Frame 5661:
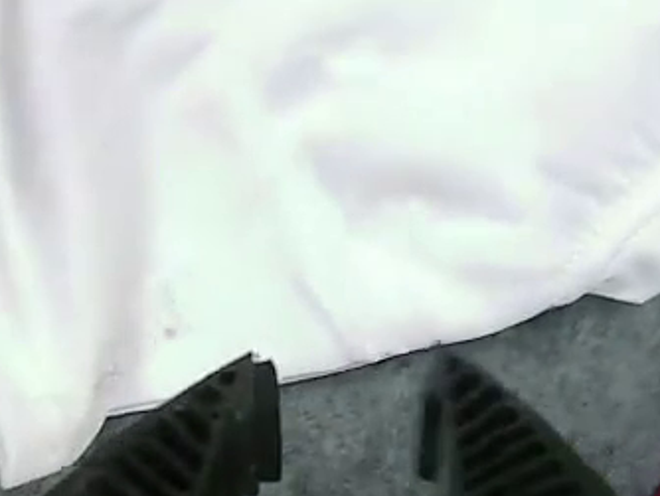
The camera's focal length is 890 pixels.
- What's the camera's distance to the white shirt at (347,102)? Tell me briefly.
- 0.236 m from the camera.
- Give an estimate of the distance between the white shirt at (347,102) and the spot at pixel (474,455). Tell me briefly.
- Best guess: 0.143 m.
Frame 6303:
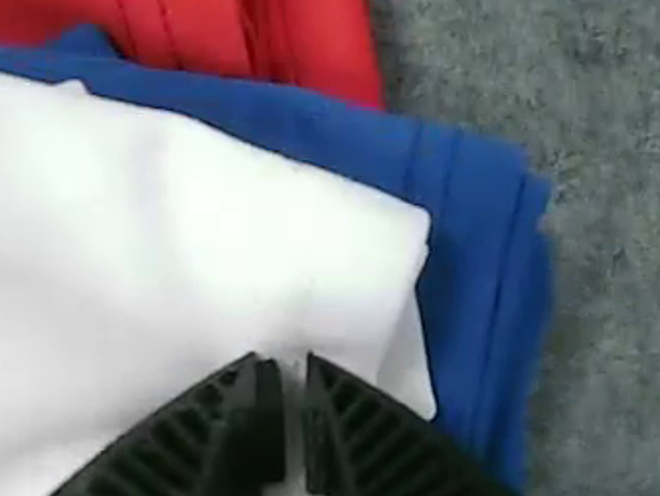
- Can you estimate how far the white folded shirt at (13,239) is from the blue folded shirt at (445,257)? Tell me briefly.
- Just about 0.072 m.
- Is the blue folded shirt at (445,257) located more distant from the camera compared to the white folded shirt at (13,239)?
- Yes.
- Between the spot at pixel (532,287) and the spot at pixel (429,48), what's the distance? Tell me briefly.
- About 0.054 m apart.
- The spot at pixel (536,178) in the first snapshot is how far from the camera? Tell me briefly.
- Around 0.257 m.
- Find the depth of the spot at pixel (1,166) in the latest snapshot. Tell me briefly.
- 0.137 m.
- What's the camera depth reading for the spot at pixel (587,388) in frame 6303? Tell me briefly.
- Maybe 0.187 m.
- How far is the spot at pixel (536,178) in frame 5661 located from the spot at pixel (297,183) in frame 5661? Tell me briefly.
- ~0.072 m
